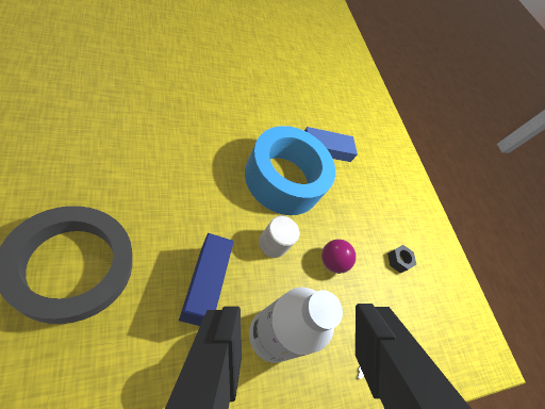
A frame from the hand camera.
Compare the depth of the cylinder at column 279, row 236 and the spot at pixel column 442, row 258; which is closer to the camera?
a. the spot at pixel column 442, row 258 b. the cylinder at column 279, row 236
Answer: b
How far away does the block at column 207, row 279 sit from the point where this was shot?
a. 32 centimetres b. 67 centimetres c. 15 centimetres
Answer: a
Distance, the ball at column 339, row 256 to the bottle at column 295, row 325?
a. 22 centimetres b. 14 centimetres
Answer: b
